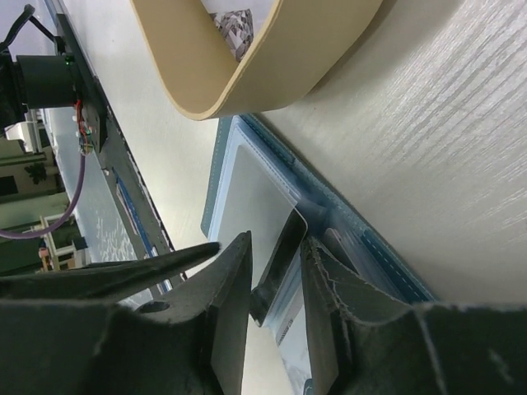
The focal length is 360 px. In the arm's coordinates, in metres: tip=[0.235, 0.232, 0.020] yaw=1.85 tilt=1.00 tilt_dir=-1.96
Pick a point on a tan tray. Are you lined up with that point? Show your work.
Tan tray: pixel (193, 43)
Spot straight below the gripper: (284, 235)
Gap right in the image ≈ -0.049 m
Gap up in the image ≈ 0.079 m
Image right, in the arm's axes = (cos(yaw), sin(yaw)) = (cos(1.85), sin(1.85)) = (-0.276, 0.961)
Image up, in the arm's axes = (-sin(yaw), cos(yaw)) = (-0.961, -0.276)
Move = gap right · image right + gap up · image up = -0.049 · (-0.276, 0.961) + 0.079 · (-0.961, -0.276) = (-0.062, -0.069) m
New position = tip + move = (0.235, 0.232) + (-0.062, -0.069) = (0.173, 0.163) m
Length of the move = √((-0.062)² + (-0.069)²) = 0.093 m
Lined up (within 0.02 m)? 0.093 ≥ 0.02, so no
